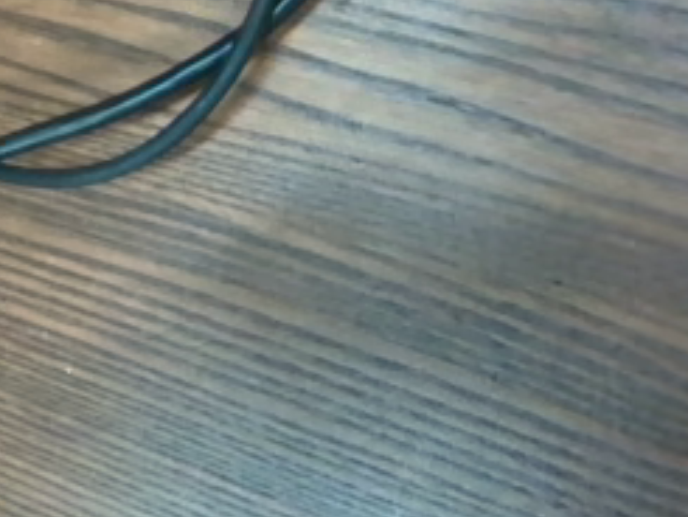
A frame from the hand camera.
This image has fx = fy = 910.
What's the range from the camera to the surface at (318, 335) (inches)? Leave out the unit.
7.7

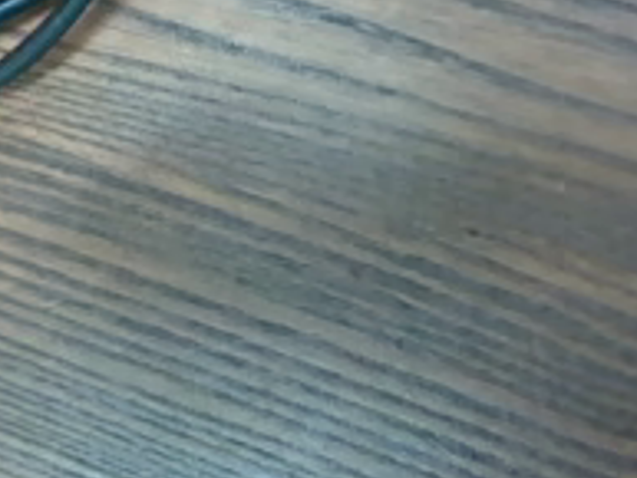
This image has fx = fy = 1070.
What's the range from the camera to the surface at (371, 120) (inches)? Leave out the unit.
7.2

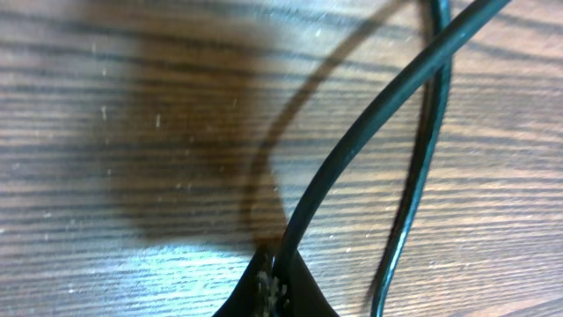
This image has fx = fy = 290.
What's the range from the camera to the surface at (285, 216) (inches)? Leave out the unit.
3.8

